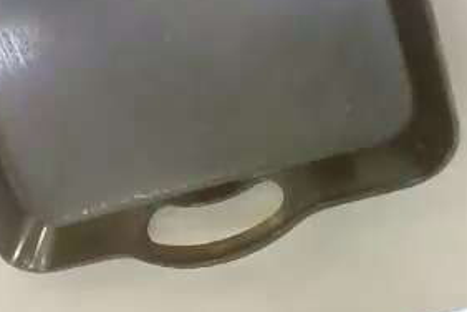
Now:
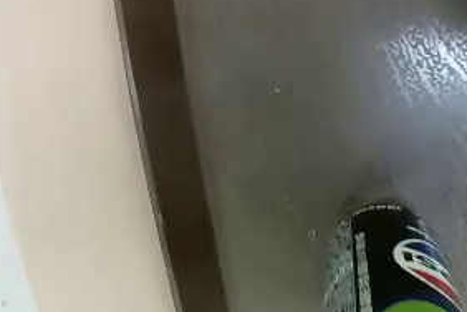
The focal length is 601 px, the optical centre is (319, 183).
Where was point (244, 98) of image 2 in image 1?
out of view
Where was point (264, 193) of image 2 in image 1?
out of view
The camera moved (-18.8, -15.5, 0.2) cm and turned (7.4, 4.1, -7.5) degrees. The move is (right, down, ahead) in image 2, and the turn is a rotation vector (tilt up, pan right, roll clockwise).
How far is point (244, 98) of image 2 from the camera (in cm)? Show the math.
Same point in image 1: out of view, so can't triangulate
Depth: about 26.6 cm
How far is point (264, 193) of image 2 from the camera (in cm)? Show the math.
Same point in image 1: out of view, so can't triangulate
Depth: about 27.9 cm
